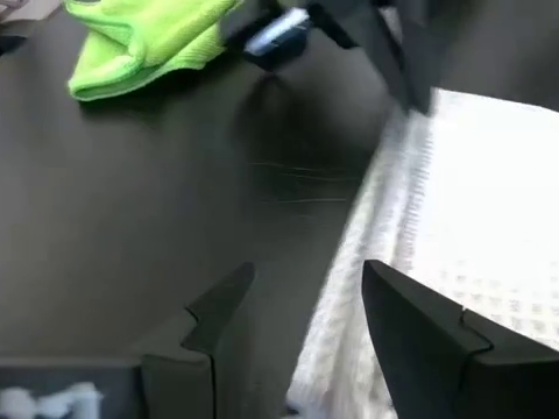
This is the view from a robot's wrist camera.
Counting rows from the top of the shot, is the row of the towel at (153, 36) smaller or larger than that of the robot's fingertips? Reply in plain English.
The row number is smaller for the towel at (153, 36).
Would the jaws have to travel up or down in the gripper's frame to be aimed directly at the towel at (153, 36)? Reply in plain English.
You'd move up.
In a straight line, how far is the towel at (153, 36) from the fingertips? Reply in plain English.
roughly 0.206 m
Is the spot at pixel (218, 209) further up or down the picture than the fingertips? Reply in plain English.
In the picture, the spot at pixel (218, 209) appears further up.
